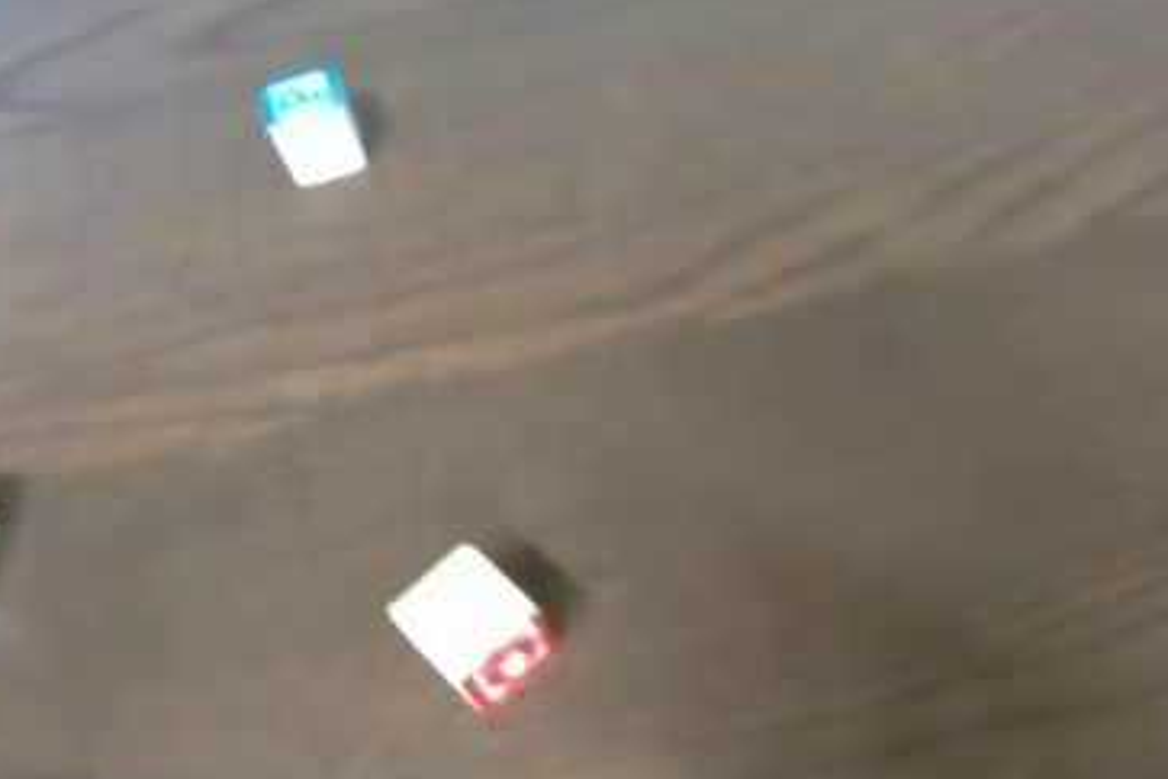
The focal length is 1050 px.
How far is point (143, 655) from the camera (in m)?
0.326
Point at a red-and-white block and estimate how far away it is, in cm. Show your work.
Pixel: (468, 619)
Opposite edges: (425, 576), (525, 677)
Apparent size = sqrt((525 - 425)^2 + (677 - 576)^2) = 142 px
Physical size: about 4.0 cm
Depth = focal length * physical size / apparent size = 1050 * 4.0 / 142 = 29.6 cm
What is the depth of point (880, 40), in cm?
43.5
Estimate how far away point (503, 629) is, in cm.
28.4
